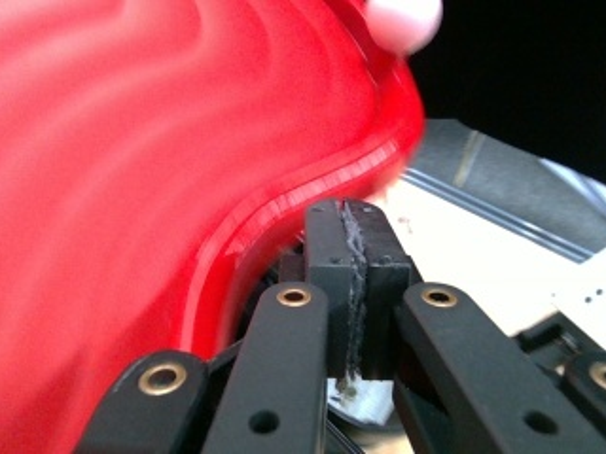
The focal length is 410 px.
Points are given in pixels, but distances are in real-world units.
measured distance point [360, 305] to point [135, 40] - 13.9 cm.
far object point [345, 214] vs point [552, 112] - Point [552, 112].
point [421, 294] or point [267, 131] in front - Point [421, 294].
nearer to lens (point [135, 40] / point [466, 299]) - Point [466, 299].
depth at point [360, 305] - 8.4 cm.
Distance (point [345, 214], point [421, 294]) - 3.7 cm.
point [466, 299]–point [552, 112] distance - 122.9 cm.
